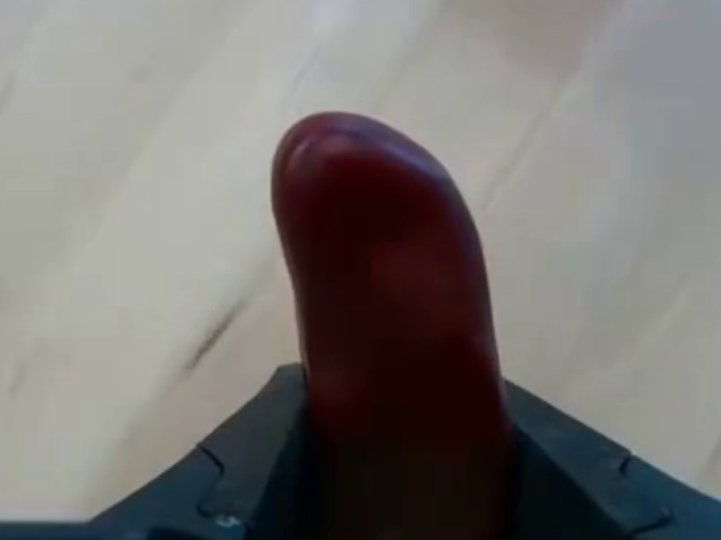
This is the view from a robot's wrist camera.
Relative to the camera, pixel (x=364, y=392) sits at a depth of 8 cm.
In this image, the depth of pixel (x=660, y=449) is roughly 19 cm.
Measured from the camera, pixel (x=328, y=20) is 19 cm away.
